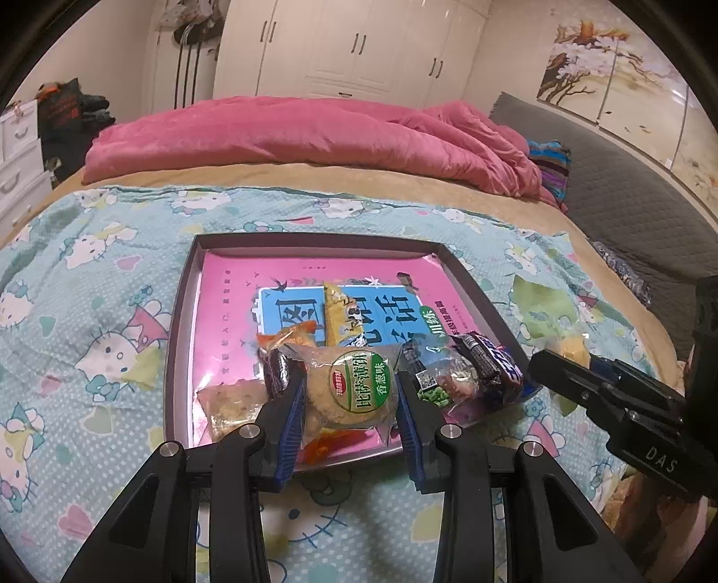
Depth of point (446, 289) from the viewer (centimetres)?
Point (446, 289) sits about 32.3 centimetres away.

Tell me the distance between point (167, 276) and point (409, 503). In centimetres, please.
Roughly 28.6 centimetres.

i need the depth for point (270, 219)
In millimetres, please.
Maybe 354 millimetres.

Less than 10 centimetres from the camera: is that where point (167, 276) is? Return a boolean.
False

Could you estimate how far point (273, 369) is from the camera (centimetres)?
About 15.0 centimetres from the camera.

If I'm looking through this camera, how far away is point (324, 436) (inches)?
About 6.1 inches from the camera.

